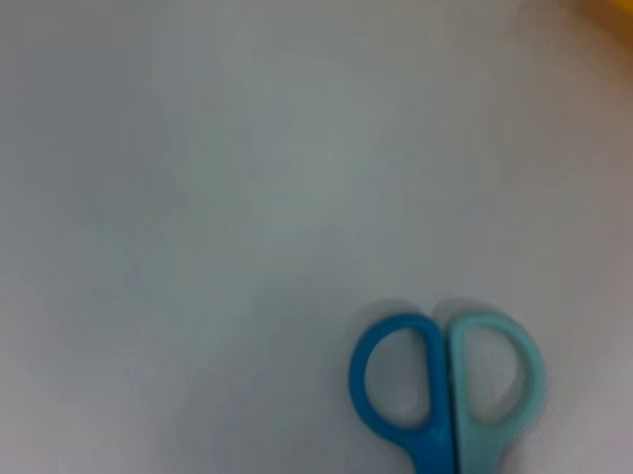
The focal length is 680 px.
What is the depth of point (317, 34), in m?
0.205
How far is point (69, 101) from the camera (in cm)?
20.3
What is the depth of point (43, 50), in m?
0.205
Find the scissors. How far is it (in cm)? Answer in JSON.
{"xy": [451, 443], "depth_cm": 18.5}
